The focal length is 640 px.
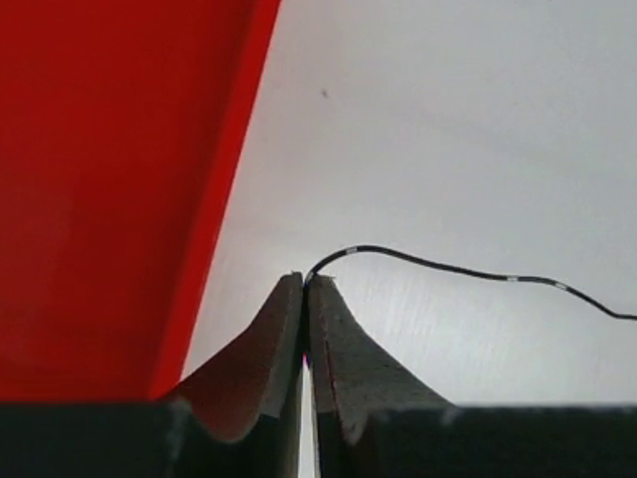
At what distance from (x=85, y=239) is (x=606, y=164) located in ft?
1.198

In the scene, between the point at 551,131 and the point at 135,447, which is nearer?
the point at 135,447

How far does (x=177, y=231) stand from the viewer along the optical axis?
410 millimetres

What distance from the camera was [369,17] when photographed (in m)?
0.444

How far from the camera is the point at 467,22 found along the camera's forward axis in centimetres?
45.3

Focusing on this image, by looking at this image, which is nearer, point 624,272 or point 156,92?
point 156,92

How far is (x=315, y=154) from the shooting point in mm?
432

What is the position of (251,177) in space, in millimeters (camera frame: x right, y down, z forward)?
(-49, -41, 425)

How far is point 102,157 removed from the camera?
0.408m

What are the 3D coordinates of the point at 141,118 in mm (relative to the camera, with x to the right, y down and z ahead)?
(-120, -79, 413)

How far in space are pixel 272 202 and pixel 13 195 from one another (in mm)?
165

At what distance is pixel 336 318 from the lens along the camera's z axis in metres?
0.112

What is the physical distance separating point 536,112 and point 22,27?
1.172 ft

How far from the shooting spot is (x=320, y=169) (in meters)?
0.432

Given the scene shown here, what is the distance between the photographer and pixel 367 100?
0.439 meters

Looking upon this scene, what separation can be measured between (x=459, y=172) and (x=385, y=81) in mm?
82

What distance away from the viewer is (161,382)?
34.7cm

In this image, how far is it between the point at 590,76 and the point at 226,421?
464 mm

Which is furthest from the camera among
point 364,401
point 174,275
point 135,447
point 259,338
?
point 174,275

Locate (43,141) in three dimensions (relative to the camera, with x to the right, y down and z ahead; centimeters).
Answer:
(-18.1, -6.3, 40.4)

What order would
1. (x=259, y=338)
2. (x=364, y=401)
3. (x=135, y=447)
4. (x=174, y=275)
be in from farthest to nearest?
1. (x=174, y=275)
2. (x=259, y=338)
3. (x=364, y=401)
4. (x=135, y=447)

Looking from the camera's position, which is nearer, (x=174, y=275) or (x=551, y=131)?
(x=174, y=275)

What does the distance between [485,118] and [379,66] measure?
0.084m
